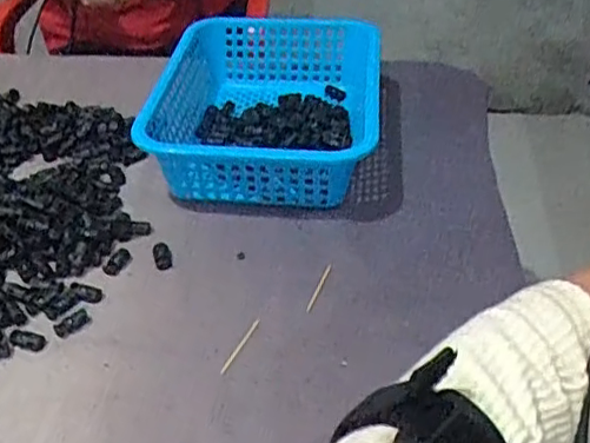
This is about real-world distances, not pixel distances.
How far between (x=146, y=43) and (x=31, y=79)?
0.191 m

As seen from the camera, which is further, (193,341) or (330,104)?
(330,104)

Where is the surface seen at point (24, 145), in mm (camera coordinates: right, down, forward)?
(-286, -80, 735)

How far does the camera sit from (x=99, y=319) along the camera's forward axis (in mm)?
555

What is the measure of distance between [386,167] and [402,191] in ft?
0.100

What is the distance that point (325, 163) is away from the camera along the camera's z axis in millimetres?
609

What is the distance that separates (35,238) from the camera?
60.7 centimetres

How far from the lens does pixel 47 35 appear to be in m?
1.128

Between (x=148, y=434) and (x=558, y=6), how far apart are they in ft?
4.768

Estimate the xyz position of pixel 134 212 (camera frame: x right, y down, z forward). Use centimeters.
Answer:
(-14.8, -0.8, 65.2)

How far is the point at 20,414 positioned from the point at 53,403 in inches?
0.90

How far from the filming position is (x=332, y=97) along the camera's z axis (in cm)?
82.6

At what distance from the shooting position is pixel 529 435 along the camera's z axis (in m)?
0.265

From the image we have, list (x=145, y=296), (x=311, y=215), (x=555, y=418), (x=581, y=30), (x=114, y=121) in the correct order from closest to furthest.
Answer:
(x=555, y=418) → (x=145, y=296) → (x=311, y=215) → (x=114, y=121) → (x=581, y=30)

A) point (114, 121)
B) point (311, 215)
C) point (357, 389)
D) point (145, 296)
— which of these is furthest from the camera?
point (114, 121)

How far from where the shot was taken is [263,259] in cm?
61.3

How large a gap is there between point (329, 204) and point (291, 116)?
0.483ft

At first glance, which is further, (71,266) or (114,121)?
(114,121)

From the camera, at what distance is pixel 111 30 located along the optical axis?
104.2 centimetres

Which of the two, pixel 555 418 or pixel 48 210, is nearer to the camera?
pixel 555 418

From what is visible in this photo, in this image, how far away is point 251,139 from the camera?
741 millimetres

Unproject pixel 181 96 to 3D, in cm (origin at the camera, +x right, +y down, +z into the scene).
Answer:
(-12.3, -13.7, 76.8)

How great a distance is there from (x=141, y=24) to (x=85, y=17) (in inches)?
3.43
